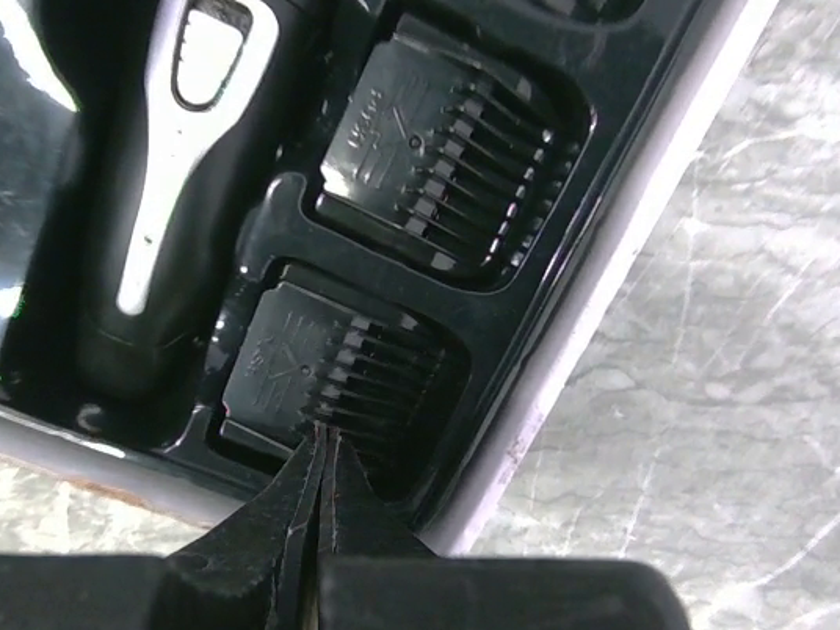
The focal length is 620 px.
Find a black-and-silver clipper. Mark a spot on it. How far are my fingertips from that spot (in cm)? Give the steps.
Where the fingertips would meet: pixel (328, 449), depth ≈ 14.9 cm
Black-and-silver clipper: pixel (204, 116), depth ≈ 13.2 cm
Forward = object depth − fingertip depth = 13.2 − 14.9 = -1.7 cm
Right of the fingertips ≈ -2.6 cm
Down from the fingertips ≈ -7.4 cm
Straight-line distance = √(forward² + right² + down²) = √((-1.7)² + (-2.6)² + (-7.4)²) = 8.0 cm
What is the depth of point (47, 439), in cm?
14.6
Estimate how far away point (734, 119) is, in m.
0.19
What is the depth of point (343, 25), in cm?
13.1
